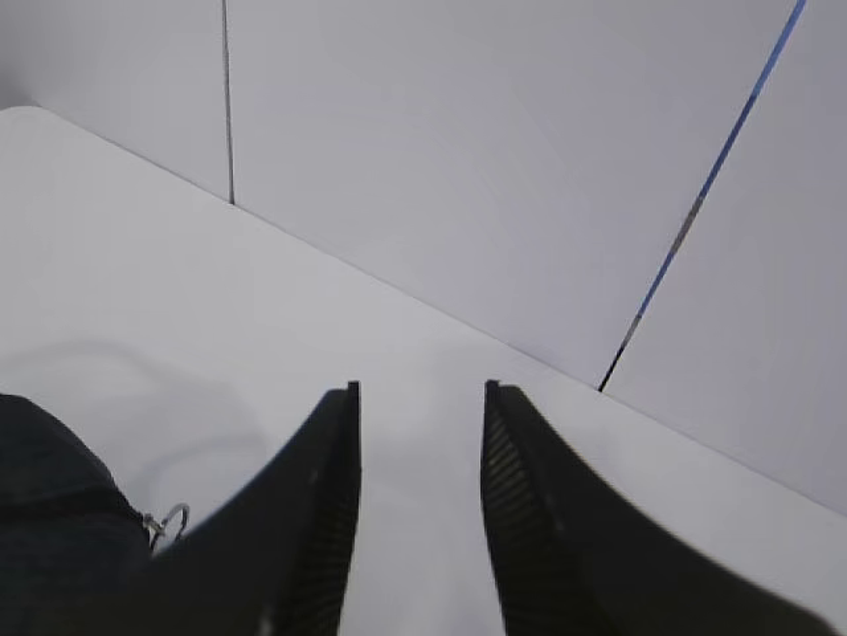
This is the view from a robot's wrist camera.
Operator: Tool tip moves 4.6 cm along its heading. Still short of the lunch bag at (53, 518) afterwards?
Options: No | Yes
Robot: Yes
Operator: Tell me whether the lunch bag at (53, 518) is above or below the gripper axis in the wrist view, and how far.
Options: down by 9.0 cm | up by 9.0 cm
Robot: down by 9.0 cm
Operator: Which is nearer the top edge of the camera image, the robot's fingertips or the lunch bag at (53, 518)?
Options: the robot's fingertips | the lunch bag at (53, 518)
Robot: the robot's fingertips
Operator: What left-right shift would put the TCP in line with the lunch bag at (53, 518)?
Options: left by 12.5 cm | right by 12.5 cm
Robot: left by 12.5 cm
